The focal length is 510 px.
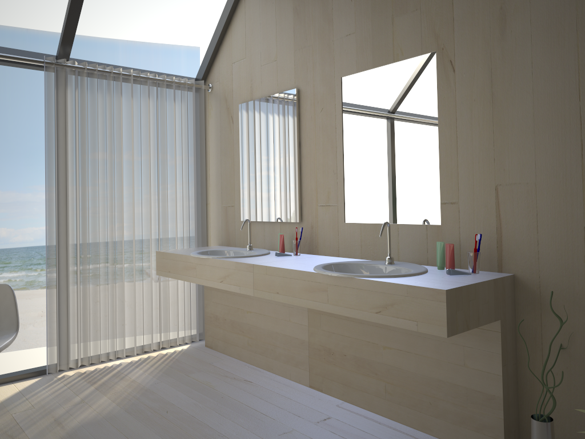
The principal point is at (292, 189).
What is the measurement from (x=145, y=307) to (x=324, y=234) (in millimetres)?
1551

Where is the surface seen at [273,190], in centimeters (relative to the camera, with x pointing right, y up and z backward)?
(-13, -1, -346)

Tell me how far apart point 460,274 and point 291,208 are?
1.36m

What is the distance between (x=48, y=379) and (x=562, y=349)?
299 cm

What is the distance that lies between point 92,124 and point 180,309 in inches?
60.2

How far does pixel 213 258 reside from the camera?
10.2 feet

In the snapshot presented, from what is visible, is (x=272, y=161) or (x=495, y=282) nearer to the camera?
(x=495, y=282)

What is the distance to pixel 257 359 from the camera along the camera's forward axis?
3.42 meters

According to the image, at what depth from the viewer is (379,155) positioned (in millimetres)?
2791

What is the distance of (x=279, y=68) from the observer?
11.3ft

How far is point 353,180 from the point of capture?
9.63ft

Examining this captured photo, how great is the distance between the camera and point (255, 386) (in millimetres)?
3058

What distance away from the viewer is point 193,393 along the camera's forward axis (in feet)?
9.73

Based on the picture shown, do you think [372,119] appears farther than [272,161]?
No

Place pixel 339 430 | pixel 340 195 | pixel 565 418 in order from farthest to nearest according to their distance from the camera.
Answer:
pixel 340 195 > pixel 339 430 > pixel 565 418

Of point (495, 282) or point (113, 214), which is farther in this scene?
point (113, 214)

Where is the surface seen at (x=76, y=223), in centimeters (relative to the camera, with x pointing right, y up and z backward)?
(-146, -23, -340)

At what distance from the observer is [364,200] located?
287 cm

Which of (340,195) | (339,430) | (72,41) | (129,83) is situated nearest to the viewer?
(339,430)

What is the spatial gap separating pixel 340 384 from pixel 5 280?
11736 millimetres

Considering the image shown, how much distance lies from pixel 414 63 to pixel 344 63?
501 millimetres

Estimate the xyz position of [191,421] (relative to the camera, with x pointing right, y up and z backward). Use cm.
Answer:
(-52, -119, -259)

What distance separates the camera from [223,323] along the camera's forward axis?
12.3ft
